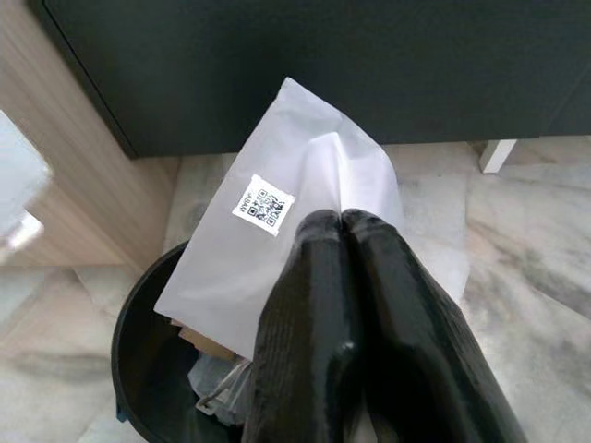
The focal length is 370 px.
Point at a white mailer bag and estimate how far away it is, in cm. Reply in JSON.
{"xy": [286, 231], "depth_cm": 11.5}
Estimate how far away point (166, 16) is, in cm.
48.7
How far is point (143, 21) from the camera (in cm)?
49.2
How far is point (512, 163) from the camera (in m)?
0.918
